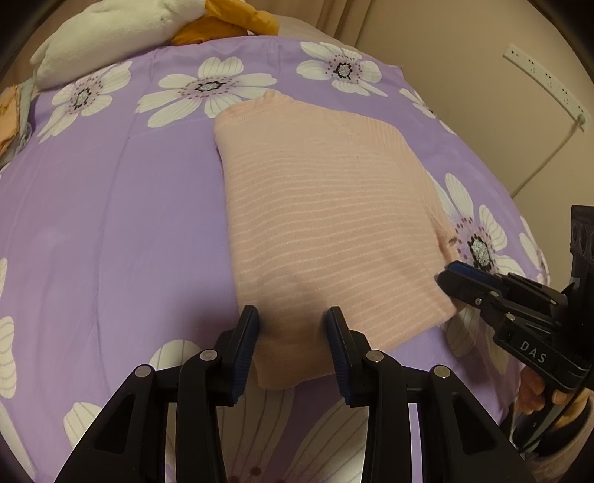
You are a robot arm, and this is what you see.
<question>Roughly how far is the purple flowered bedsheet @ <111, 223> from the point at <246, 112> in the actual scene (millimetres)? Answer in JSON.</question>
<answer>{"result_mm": 157}</answer>
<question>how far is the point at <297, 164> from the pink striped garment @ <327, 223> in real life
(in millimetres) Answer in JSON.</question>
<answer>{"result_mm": 49}</answer>
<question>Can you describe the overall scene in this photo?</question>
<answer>A pale pink striped garment lies on a purple sheet printed with large white flowers. Black gripper fingers reach in from the bottom, and another black gripper held by a hand is at the right. A pale wall with a white power strip is in the background.</answer>
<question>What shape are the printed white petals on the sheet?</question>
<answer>Elongated ovals</answer>
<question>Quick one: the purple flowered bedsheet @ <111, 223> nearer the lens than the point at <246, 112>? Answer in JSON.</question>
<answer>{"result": true}</answer>
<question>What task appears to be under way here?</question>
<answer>Folding a garment</answer>
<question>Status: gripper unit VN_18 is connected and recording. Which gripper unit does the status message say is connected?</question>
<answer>The connected gripper unit is VN_18.</answer>
